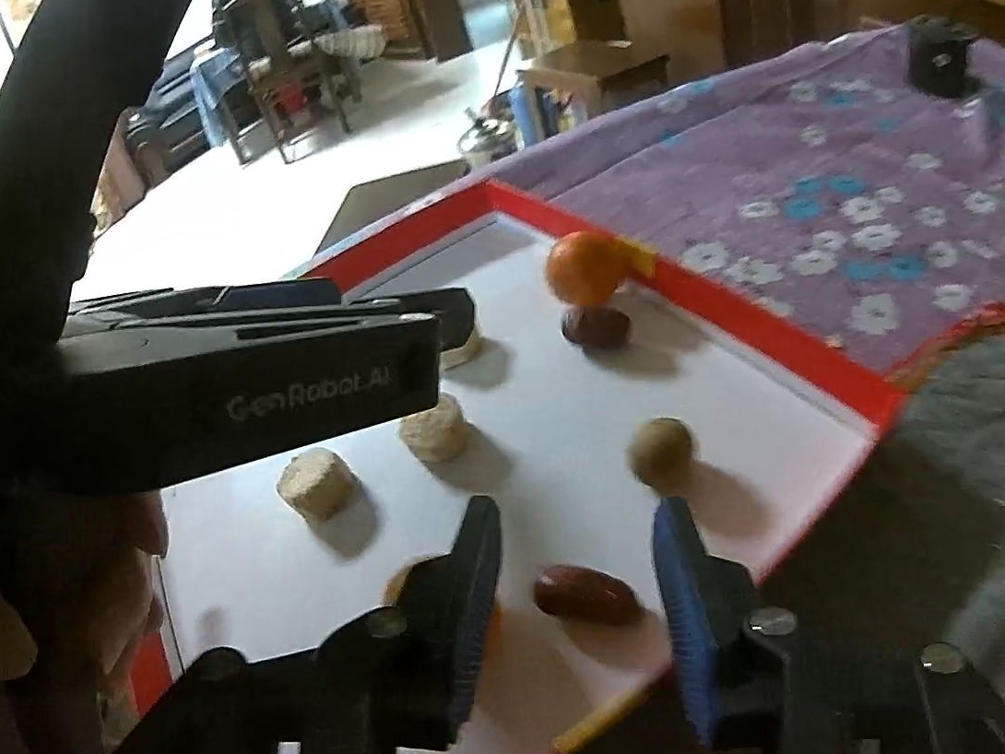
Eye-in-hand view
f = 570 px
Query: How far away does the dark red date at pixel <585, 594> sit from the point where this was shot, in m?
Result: 0.153 meters
